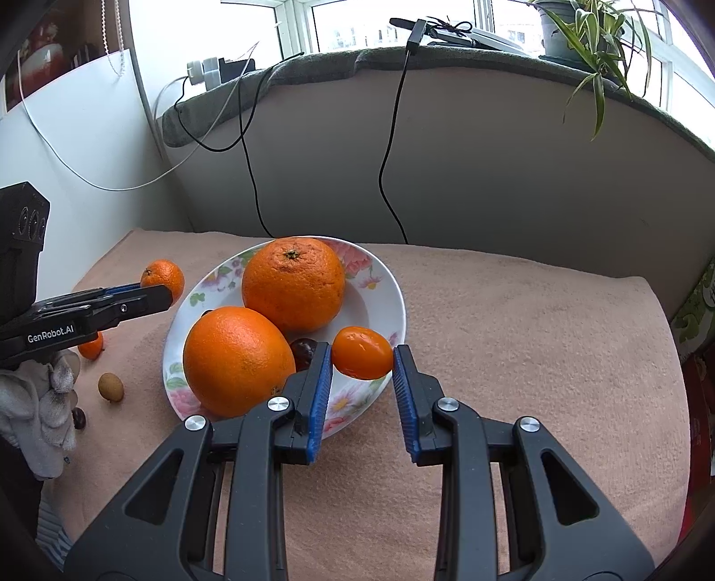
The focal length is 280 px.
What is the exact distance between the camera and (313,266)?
0.569ft

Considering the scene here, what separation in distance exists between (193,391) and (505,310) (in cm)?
22.3

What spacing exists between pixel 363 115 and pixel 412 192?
125 mm

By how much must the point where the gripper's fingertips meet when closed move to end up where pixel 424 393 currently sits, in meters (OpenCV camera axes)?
(0.021, 0.001, -0.044)

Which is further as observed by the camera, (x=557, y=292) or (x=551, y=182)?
(x=551, y=182)

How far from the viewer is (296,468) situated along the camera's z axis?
0.132 m

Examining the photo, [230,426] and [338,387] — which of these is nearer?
[230,426]

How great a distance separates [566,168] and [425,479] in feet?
1.232

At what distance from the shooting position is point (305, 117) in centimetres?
32.5

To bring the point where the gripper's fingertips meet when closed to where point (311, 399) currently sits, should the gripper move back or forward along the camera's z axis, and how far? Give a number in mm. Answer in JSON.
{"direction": "back", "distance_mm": 48}

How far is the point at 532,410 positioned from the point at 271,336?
16.5cm

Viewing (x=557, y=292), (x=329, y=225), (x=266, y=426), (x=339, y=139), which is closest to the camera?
(x=266, y=426)

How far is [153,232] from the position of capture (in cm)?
38.9

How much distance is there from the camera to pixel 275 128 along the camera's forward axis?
0.345m

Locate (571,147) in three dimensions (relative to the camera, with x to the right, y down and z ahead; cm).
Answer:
(27.0, -17.1, 24.0)

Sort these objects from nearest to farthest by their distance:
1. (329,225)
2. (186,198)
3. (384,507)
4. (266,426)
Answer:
(266,426), (384,507), (329,225), (186,198)

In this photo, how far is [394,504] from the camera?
0.112 m

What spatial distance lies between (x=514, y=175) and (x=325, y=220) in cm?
29.2

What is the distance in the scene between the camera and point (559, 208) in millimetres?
300

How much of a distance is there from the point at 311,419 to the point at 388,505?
93 mm

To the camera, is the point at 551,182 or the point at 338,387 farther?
the point at 551,182

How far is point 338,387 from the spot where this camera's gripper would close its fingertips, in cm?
3.8

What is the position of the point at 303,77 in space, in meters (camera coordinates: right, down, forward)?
(-0.074, -0.271, 0.285)

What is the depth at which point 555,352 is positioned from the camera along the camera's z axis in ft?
0.522

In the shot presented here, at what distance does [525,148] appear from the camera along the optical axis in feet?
0.880

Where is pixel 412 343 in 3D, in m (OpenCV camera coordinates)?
(0.037, 0.042, 0.187)

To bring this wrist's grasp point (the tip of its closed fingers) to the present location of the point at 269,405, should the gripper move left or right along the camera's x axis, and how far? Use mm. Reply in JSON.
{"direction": "left", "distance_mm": 29}
